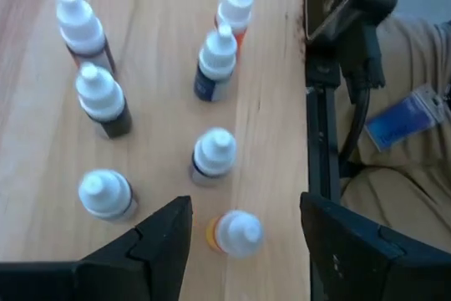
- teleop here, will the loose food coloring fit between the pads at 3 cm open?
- yes
